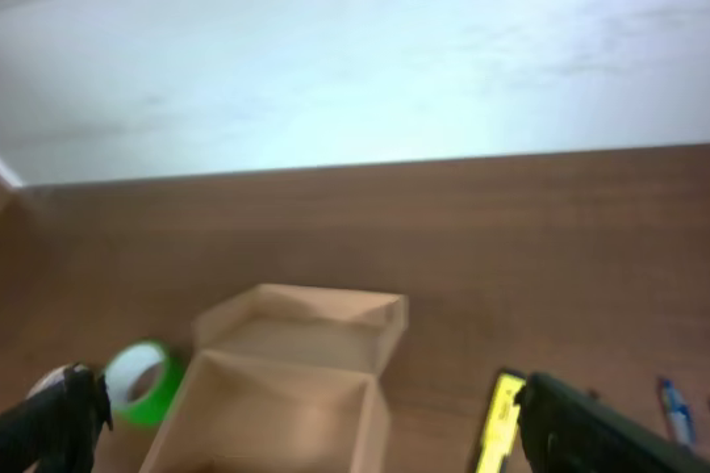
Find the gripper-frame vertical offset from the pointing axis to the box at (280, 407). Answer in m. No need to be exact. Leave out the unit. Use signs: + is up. -0.31
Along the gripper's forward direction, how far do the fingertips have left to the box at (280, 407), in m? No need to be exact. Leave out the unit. 0.29
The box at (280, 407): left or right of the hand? left
